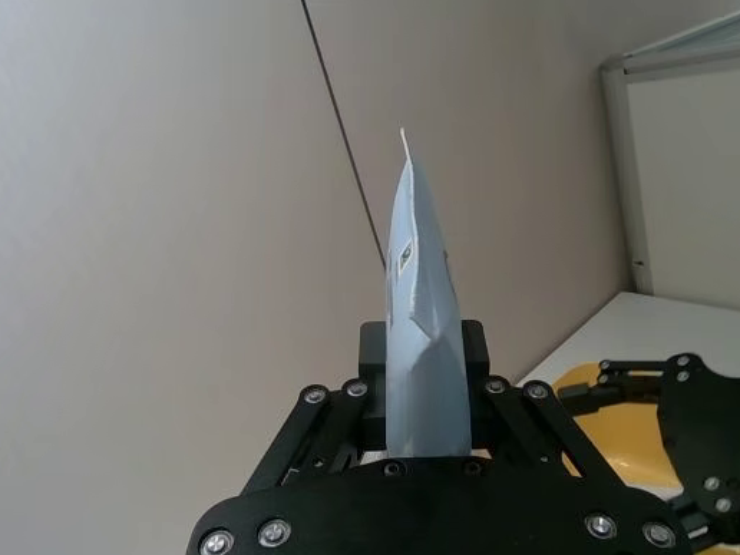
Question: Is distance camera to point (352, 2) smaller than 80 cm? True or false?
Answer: true

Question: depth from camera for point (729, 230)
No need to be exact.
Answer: 72 cm

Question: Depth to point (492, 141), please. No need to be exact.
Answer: 64 cm

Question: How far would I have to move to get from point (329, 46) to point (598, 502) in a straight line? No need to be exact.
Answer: 46 cm

